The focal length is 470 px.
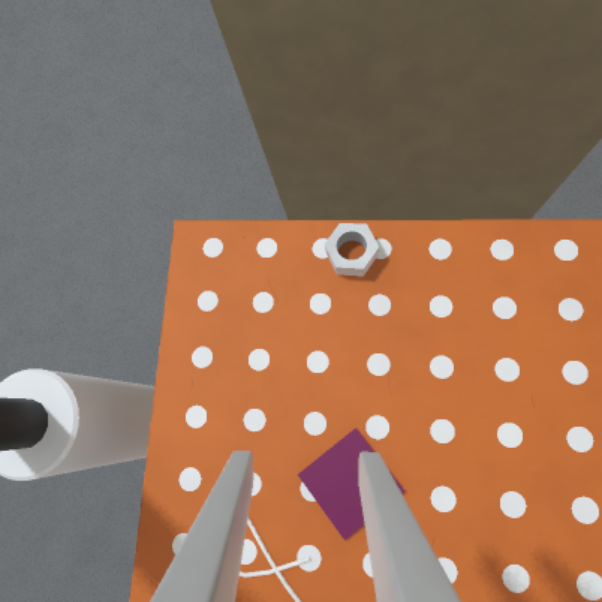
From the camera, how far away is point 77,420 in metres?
0.374

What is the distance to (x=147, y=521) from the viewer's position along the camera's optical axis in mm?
365

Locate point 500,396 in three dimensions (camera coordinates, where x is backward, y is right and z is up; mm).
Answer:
(-358, 153, -73)

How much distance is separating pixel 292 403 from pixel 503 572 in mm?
193

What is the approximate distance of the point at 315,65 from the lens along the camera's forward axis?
63.7cm

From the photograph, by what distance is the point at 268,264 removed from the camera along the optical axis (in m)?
0.406

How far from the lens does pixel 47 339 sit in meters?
1.231

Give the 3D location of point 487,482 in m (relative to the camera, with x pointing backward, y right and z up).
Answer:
(-0.344, 0.138, -0.135)

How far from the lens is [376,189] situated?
96.9cm

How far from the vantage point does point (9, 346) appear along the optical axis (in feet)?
4.062

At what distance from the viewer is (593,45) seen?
583mm
